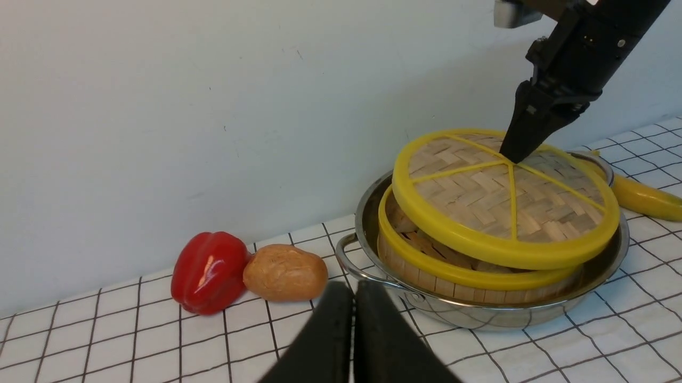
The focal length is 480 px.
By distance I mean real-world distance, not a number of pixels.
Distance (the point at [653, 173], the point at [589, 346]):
360 mm
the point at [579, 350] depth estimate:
451 mm
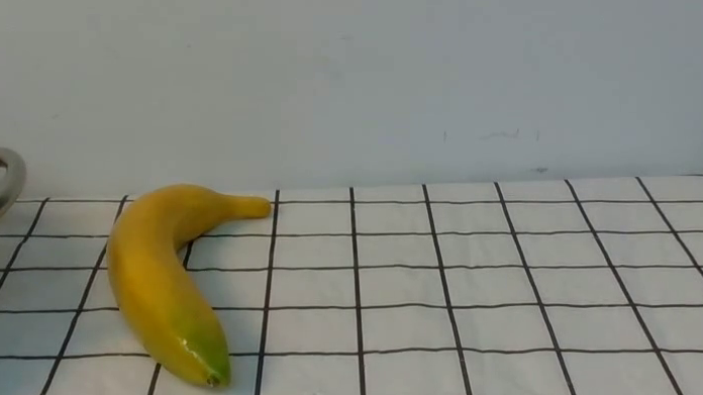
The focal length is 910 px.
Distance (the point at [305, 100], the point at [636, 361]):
260 mm
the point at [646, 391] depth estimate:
411 mm
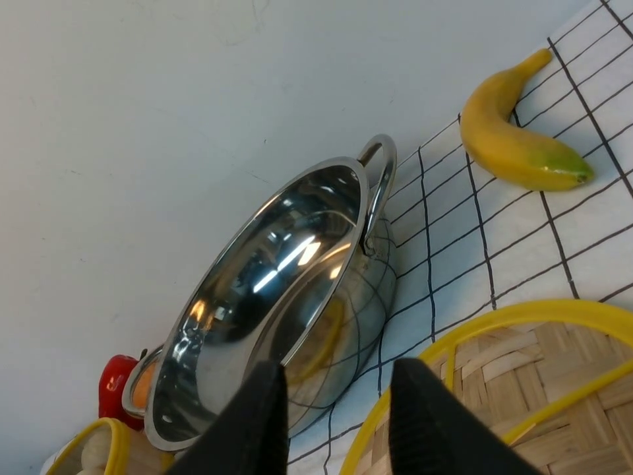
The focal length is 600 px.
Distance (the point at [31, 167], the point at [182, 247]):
177 mm
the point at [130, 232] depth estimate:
678 mm
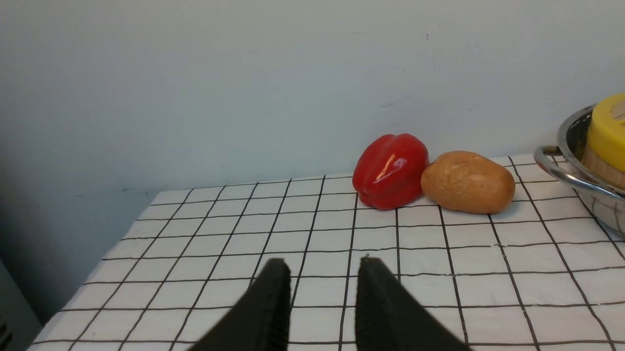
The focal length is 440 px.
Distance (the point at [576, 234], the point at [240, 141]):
405 mm
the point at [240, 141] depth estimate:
598 mm
